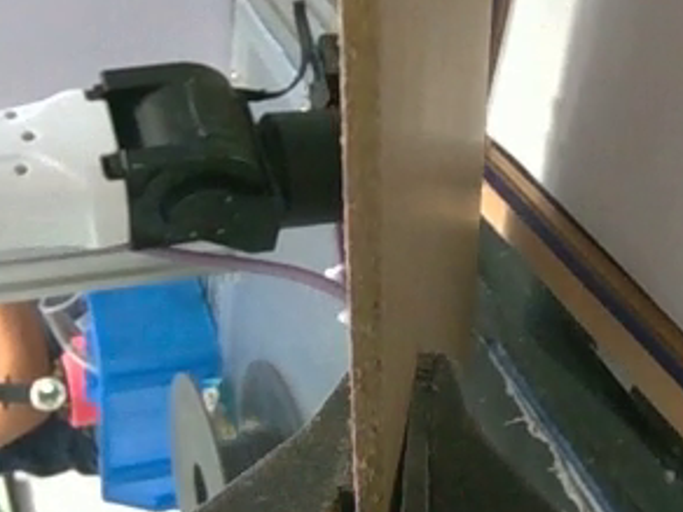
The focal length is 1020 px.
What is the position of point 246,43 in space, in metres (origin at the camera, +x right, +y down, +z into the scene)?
(-0.070, -0.162, 0.779)

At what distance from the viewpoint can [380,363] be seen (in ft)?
0.325

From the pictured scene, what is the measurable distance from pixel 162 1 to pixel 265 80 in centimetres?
11.5

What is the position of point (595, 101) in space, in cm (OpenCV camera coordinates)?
(9.7, -5.9, 37.7)

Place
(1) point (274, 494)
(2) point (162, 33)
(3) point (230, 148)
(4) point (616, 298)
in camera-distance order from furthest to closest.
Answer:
(2) point (162, 33)
(3) point (230, 148)
(4) point (616, 298)
(1) point (274, 494)

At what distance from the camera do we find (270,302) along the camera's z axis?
825 mm

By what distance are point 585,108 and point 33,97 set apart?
1.754 feet

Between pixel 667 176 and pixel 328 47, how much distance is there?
12.16 inches

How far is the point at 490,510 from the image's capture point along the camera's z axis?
8.6 cm

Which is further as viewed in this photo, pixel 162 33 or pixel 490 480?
pixel 162 33

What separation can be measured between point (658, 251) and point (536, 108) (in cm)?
9.2

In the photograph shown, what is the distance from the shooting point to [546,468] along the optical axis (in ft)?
1.428

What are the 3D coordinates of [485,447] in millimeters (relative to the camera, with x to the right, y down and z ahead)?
(15, 19, 102)

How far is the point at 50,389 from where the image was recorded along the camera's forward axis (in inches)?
59.43

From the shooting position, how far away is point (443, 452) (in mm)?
101

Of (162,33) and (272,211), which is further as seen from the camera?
(162,33)

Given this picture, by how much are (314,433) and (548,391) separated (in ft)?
1.106

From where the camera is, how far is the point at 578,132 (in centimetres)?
38.8

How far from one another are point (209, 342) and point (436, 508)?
92.6cm

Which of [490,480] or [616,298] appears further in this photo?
[616,298]

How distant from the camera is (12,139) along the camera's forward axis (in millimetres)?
474

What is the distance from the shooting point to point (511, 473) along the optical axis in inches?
3.74

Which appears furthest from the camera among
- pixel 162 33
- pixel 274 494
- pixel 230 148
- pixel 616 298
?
pixel 162 33
